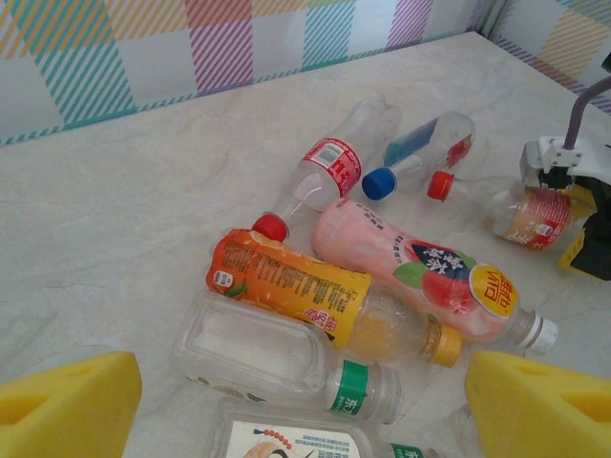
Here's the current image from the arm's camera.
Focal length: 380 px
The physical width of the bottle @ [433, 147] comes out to 5.5cm.
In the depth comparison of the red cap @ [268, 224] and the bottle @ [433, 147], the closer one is the red cap.
